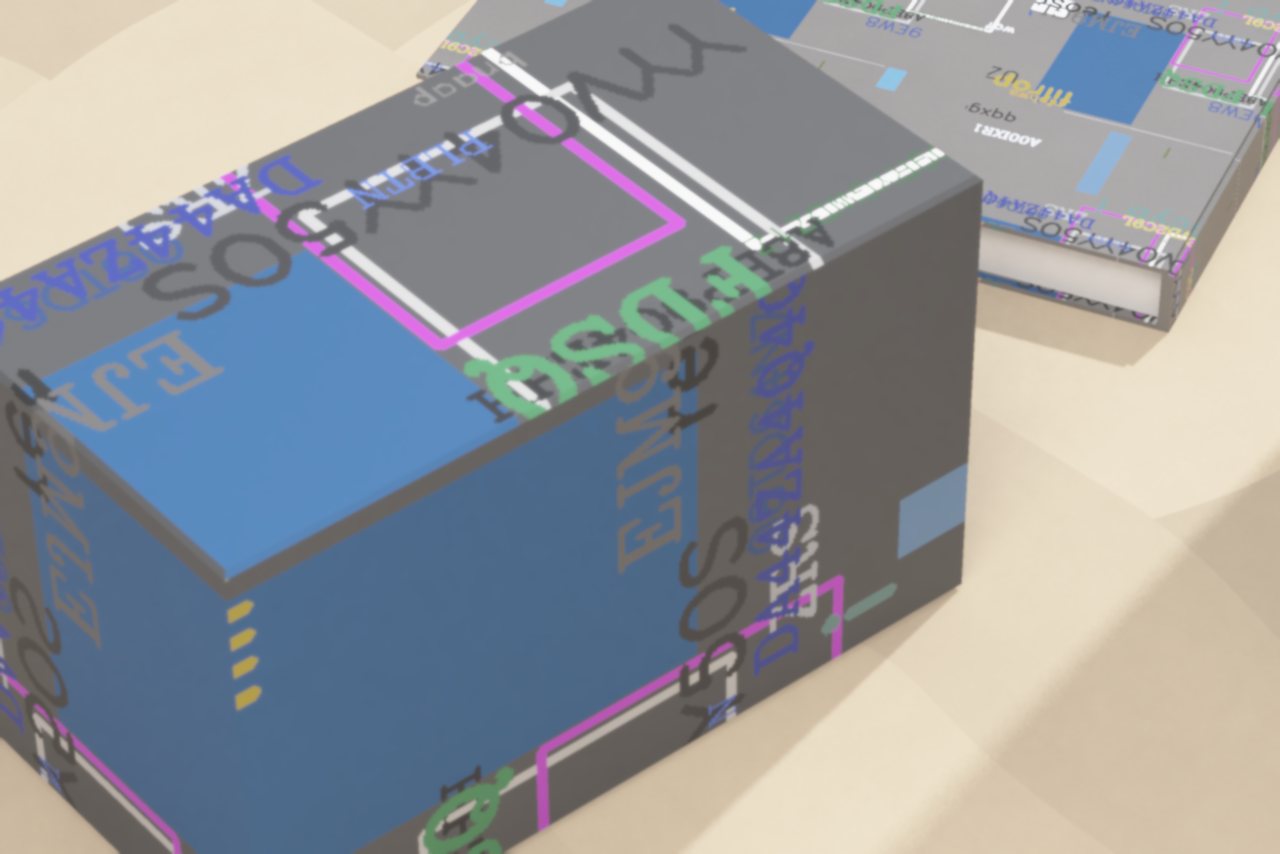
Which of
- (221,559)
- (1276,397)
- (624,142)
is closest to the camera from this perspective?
(221,559)

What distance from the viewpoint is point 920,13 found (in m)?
0.747

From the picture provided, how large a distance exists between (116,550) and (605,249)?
0.079 m

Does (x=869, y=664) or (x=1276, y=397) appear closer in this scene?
(x=869, y=664)

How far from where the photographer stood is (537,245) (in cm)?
59.4

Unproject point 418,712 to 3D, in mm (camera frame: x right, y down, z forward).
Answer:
(-29, 38, 584)

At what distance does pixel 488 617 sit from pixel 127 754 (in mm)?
54

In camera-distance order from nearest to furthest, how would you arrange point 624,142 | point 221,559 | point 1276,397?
point 221,559
point 624,142
point 1276,397

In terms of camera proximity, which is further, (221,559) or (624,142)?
(624,142)

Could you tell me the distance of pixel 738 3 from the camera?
750mm

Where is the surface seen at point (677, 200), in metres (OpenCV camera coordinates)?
(0.005, -0.031, 0.602)

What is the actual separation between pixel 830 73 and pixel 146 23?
124 mm

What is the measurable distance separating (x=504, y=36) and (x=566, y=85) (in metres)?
0.123

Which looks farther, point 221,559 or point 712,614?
point 712,614

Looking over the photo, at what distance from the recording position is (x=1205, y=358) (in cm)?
69.6

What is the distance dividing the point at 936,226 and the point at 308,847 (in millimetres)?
121

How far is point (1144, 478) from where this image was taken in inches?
26.52

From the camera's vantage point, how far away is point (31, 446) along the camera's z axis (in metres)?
0.575

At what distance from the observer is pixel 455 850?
0.605 metres

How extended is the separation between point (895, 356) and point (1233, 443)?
8.8 cm

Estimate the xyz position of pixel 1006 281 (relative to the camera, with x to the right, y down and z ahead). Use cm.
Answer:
(5.9, -2.3, 70.9)

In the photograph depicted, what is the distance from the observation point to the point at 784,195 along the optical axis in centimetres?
60.2

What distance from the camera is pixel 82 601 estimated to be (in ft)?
1.917
